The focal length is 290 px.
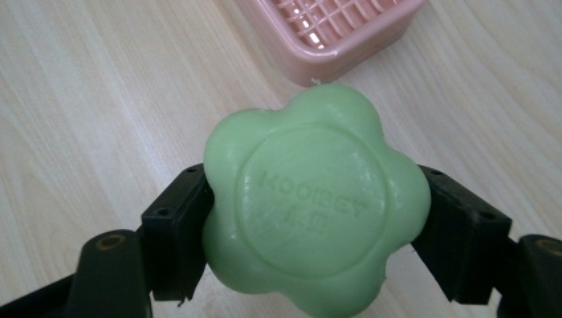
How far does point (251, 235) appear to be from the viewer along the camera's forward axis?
2.81 inches

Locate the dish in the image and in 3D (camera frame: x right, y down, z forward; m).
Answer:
(332, 25), at (0.028, -0.071, 0.153)

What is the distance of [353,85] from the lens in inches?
6.74

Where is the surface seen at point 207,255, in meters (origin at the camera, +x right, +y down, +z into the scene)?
(-0.020, 0.026, 0.077)

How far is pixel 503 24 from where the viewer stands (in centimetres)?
17.1

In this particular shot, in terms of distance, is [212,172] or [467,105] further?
[467,105]

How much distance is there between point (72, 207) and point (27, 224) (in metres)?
0.03

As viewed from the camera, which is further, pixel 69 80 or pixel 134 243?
pixel 69 80

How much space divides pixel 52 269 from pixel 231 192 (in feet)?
0.54

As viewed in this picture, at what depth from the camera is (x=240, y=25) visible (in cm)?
17.5

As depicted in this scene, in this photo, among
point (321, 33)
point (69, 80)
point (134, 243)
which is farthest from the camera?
point (69, 80)

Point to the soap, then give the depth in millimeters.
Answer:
(312,212), 70 millimeters

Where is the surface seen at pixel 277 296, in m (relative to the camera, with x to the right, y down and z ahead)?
(-0.002, 0.080, 0.166)

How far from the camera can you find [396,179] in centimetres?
7.1

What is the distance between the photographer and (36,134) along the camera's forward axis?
6.83 inches

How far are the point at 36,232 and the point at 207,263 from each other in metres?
0.15

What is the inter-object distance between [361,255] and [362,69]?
0.13 m

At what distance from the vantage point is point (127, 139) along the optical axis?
17.2cm

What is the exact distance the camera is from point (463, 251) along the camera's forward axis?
6.9cm
